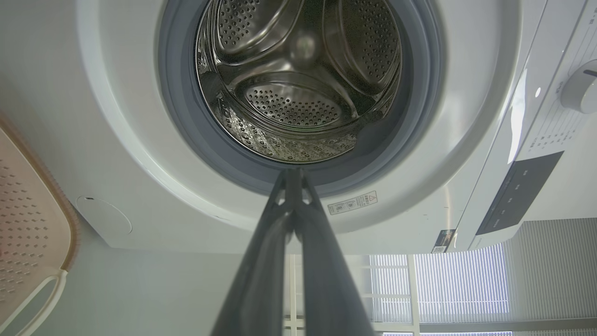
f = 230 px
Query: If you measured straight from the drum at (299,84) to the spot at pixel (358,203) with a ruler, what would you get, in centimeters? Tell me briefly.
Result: About 42.1 centimeters, straight-line.
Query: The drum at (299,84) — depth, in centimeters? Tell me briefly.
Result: Depth: 66.7 centimeters.
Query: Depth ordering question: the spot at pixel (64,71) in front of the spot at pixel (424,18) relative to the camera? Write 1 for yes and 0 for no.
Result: 0
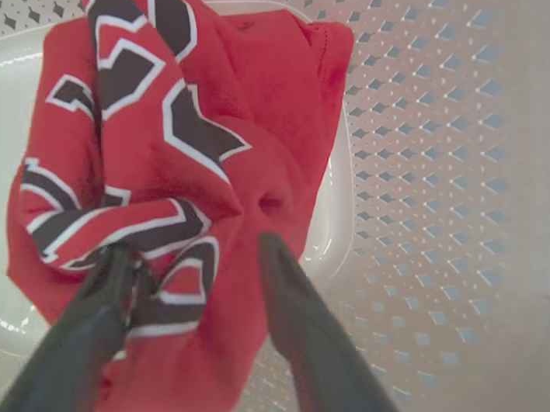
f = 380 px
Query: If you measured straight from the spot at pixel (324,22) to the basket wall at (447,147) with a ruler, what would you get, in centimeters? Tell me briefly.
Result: About 9.7 centimeters, straight-line.
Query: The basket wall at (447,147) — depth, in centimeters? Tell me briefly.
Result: Depth: 21.5 centimeters.
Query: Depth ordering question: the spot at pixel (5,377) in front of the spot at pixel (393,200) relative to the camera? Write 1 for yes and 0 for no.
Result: 1
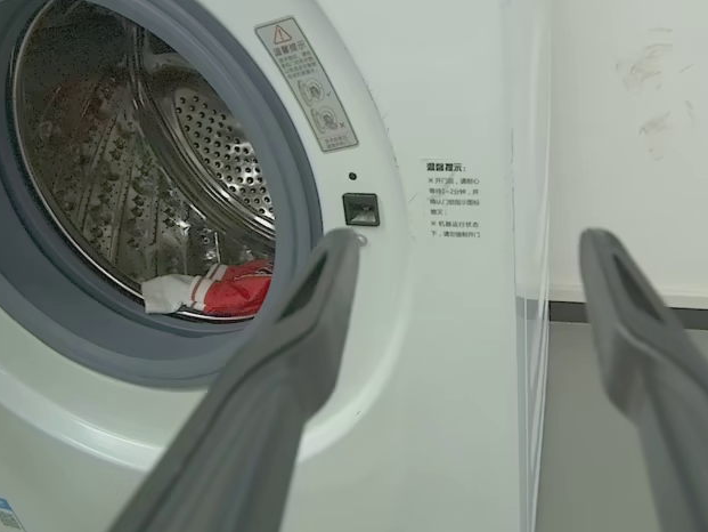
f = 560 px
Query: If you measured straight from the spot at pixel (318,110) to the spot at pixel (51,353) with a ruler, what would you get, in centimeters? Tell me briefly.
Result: About 36.2 centimeters, straight-line.
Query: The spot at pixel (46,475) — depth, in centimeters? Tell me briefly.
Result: Depth: 62.0 centimeters.
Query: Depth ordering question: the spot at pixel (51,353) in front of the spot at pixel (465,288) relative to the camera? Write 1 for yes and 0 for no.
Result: 0
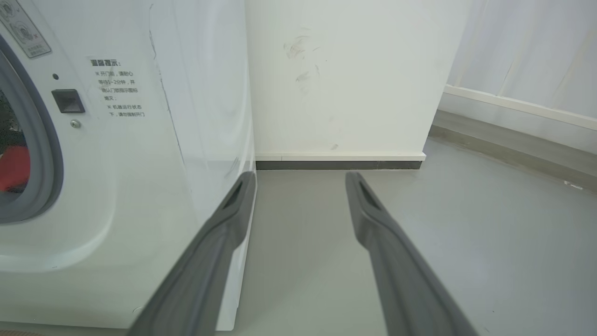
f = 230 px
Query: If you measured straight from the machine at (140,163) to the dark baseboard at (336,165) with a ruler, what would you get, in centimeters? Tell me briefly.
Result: About 79.6 centimeters, straight-line.
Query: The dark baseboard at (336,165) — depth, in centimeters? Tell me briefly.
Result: Depth: 95.5 centimeters.
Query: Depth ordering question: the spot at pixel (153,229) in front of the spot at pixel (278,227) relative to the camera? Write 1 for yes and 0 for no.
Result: 1
